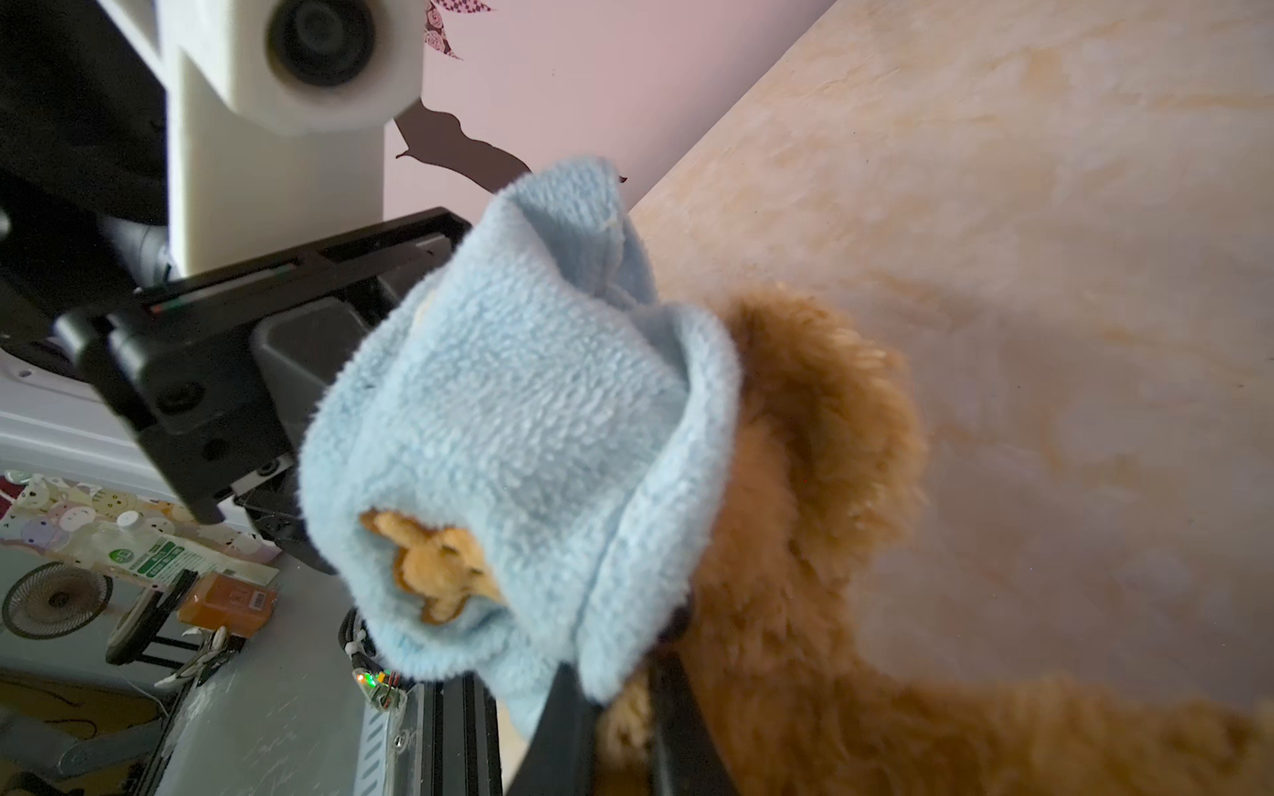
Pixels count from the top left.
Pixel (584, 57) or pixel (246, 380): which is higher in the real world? pixel (246, 380)
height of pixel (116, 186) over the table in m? 0.265
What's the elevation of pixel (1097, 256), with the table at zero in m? 0.000
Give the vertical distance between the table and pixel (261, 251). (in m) 0.228
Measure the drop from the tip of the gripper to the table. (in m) 0.140
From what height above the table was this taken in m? 0.222
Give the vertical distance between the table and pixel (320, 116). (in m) 0.233
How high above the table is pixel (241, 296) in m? 0.224
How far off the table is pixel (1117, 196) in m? 0.000
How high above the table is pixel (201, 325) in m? 0.226
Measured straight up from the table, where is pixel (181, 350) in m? 0.225
